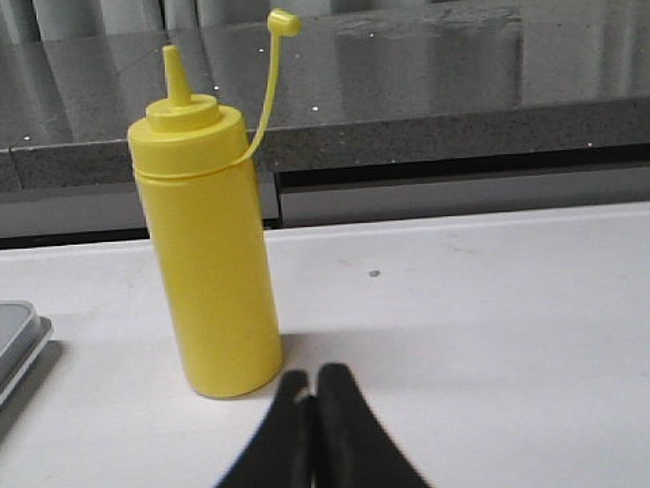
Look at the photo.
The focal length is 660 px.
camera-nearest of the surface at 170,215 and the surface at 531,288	The surface at 170,215.
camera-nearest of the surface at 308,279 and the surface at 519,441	The surface at 519,441.
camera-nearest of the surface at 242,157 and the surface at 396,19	The surface at 242,157.
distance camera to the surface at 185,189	33.6 cm.
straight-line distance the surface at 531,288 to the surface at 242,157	24.7 cm.
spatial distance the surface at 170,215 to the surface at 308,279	19.9 cm.
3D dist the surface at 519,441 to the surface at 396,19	77.5 cm.
